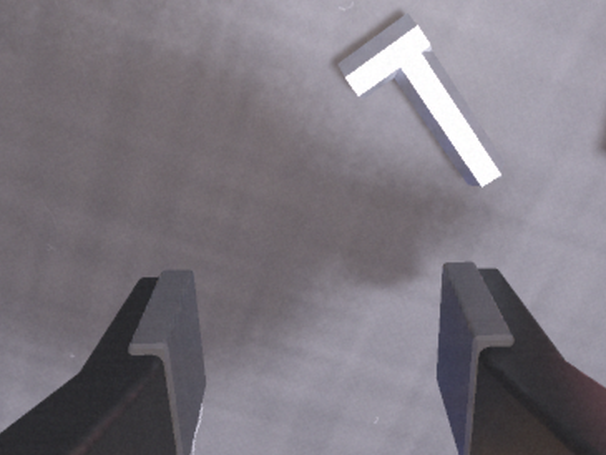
The hex key at 425,95 sits 0.112 m from the camera.
Of the spot at 241,439 and the spot at 337,198, the camera is farther from the spot at 241,439.
In this image, the depth of the spot at 278,24 is roughly 0.113 m.
Measured from the camera, the spot at 97,20 is 0.112 m away.
Relative to the camera, the spot at 475,133 sits at a depth of 0.116 m.
Looking through the camera, the spot at 198,166 is about 0.126 m away.
Relative to the camera, the spot at 299,296 sits at a depth of 0.140 m.
